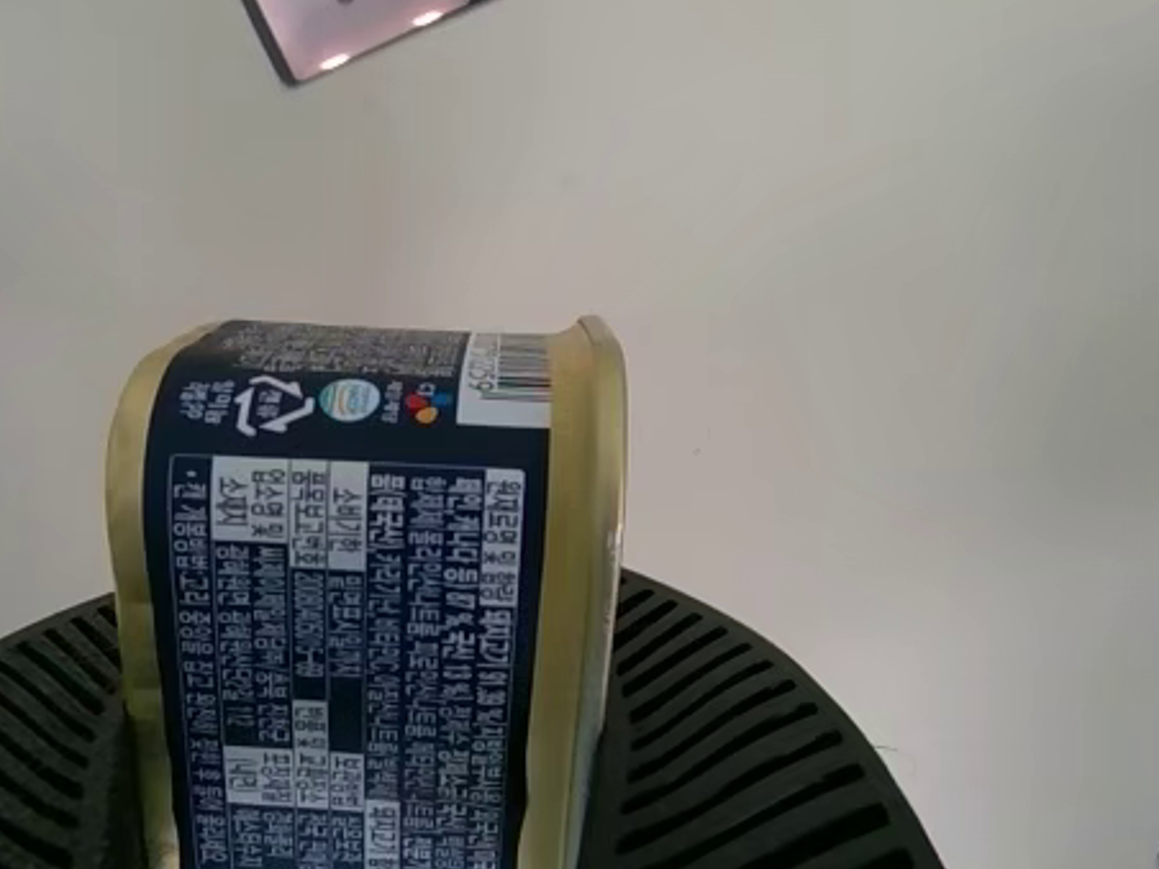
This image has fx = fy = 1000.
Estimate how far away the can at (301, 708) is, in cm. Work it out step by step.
True size: about 4.8 cm
Opposite edges: (129, 708), (603, 708)
Apparent size = 603 - 129 = 474 px
Depth = focal length * true size / apparent size = 1000 * 4.8 / 474 = 10.1 cm
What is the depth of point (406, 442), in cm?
9.2
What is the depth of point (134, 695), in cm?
10.2
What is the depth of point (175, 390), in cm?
9.5
